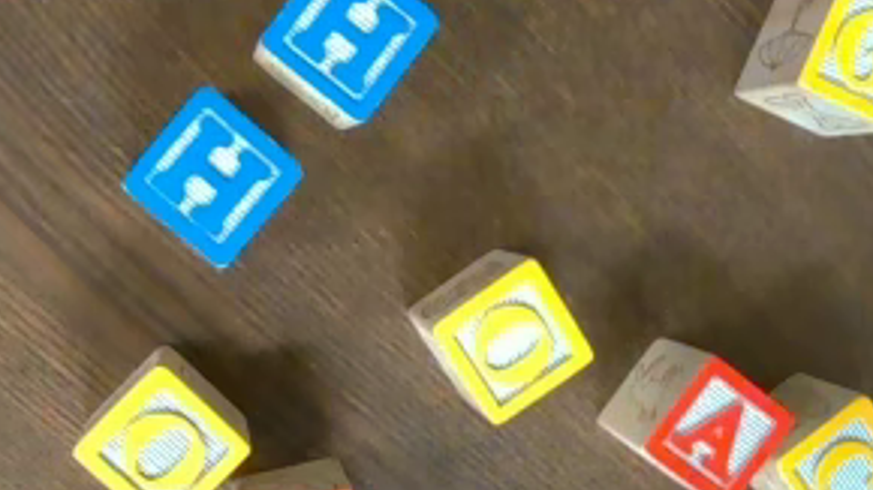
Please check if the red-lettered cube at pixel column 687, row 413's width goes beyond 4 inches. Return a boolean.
false
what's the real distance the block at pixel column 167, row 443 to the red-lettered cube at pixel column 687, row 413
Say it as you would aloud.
five inches
